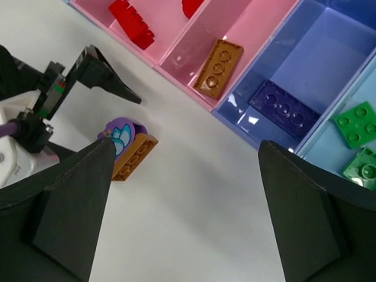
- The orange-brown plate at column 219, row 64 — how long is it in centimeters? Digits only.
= 6.4
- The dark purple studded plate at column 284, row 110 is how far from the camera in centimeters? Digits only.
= 29.8
